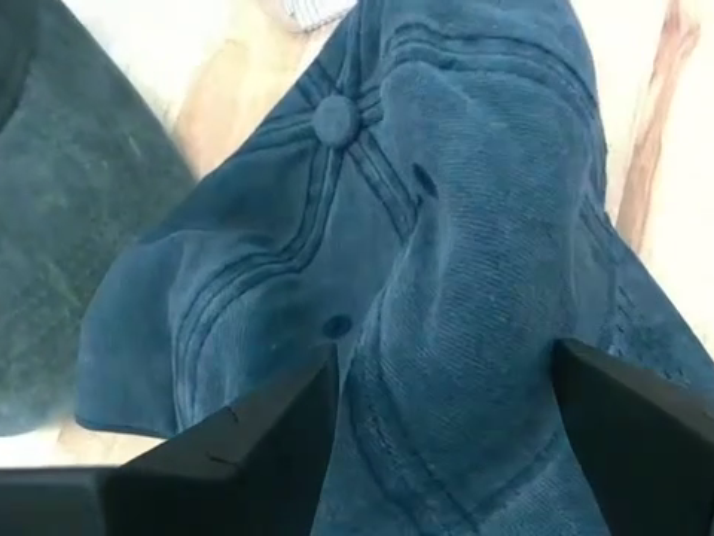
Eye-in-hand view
Pushing the top button to the hat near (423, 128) moves it, in depth from the camera, closer
The vertical direction in the image that takes the gripper away from the top button is down.
The sideways direction that takes the gripper toward the top button is left.
